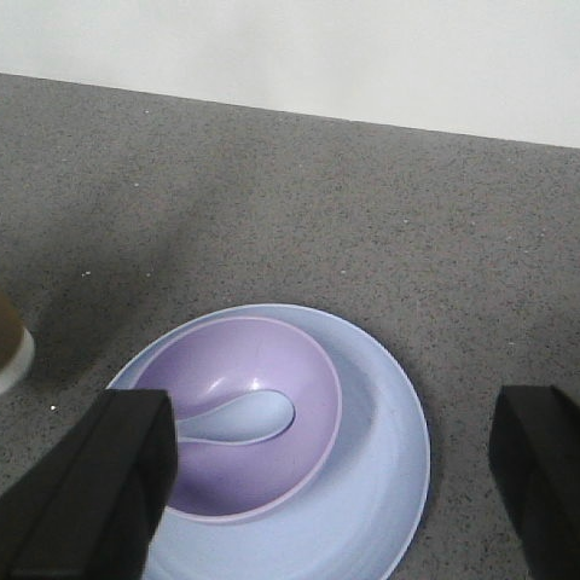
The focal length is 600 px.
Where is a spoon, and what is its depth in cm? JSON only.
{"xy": [253, 417], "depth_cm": 40.2}
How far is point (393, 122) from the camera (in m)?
0.64
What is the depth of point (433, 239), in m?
0.52
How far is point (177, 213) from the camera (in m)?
0.57
